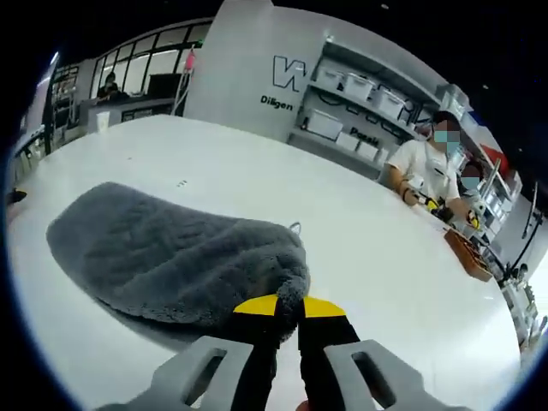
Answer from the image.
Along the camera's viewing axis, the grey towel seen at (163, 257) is 15.6 centimeters out.
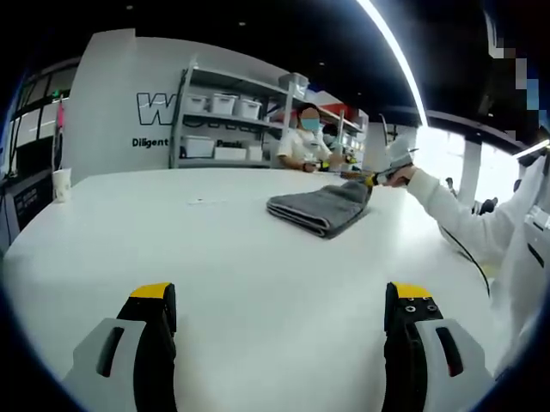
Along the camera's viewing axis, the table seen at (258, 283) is 17.4 centimeters out.
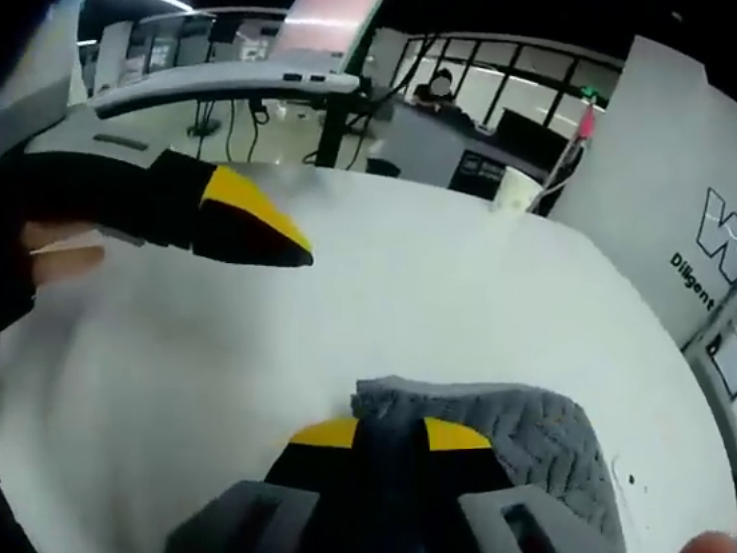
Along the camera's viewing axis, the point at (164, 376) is 11.9 centimeters out.
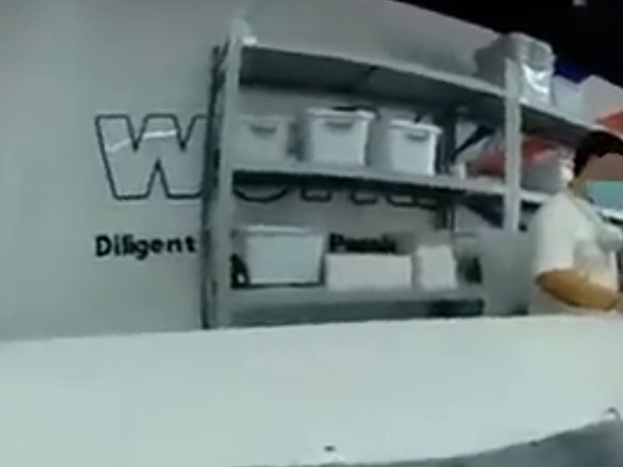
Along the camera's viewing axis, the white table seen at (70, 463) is 32.9 centimeters out.
